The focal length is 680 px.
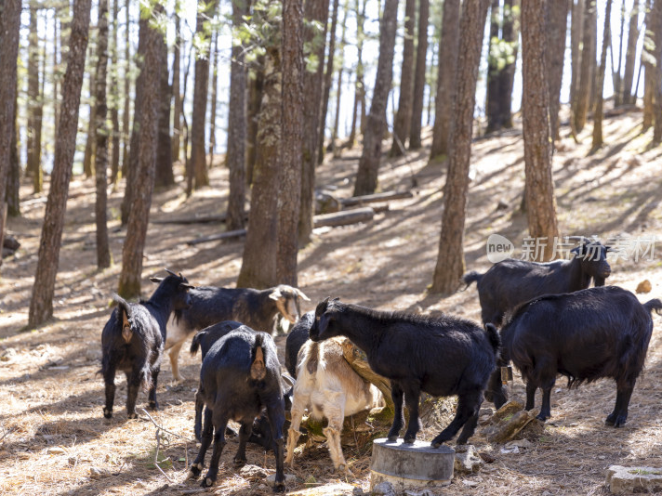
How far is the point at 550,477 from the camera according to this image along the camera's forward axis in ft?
18.8

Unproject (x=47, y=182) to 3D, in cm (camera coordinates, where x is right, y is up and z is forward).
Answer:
(-1524, 353, 3643)

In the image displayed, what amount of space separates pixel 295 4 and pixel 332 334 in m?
7.19

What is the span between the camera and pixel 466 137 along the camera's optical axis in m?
13.5

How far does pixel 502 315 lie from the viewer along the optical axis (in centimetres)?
943

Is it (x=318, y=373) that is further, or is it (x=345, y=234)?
(x=345, y=234)

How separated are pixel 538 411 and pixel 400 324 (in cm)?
196

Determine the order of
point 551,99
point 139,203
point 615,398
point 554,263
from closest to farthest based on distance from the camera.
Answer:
point 615,398, point 554,263, point 139,203, point 551,99

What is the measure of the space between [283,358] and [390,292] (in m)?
4.85

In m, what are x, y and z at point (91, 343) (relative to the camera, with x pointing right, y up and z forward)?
(-4.13, -1.64, 11.69)

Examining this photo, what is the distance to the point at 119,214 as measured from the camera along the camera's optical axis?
25757mm

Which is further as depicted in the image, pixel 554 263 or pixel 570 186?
pixel 570 186

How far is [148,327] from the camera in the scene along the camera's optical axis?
8.16m

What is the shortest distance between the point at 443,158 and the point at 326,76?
17.9 feet

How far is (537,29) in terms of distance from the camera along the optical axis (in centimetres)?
1222

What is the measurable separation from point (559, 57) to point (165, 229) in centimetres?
1332

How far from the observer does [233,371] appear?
5.98 meters

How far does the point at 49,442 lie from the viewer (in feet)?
23.5

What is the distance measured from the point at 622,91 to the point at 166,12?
3169cm

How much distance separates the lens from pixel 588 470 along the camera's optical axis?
586 centimetres

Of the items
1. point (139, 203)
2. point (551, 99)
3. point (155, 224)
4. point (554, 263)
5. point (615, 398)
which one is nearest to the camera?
point (615, 398)

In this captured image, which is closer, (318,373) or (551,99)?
(318,373)

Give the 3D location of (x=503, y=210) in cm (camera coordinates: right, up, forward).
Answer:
(490, 107, 1945)
